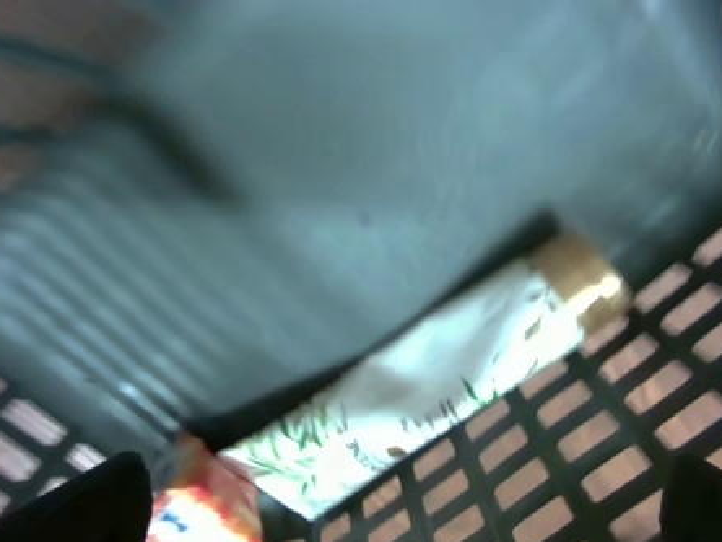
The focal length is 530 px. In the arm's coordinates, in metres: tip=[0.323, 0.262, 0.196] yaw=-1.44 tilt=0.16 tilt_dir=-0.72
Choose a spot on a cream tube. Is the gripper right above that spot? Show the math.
Cream tube: pixel (519, 319)
Where the gripper would land: (352, 240)
Gap right in the image ~ 0.074 m
Gap up in the image ~ -0.028 m
Image right, in the arm's axes = (cos(yaw), sin(yaw)) = (cos(-1.44), sin(-1.44)) = (0.130, -0.991)
Image up, in the arm's axes = (-sin(yaw), cos(yaw)) = (0.991, 0.130)
Move = gap right * image right + gap up * image up = 0.074 * (0.130, -0.991) + (-0.028) * (0.991, 0.130) = (-0.018, -0.077) m
Target = tip + move = (0.323, 0.262) + (-0.018, -0.077) = (0.305, 0.185) m
Distance to move = sqrt((-0.018)**2 + (-0.077)**2) = 0.079 m
Lined up (within 0.02 m)? 0.079 >= 0.02, so no
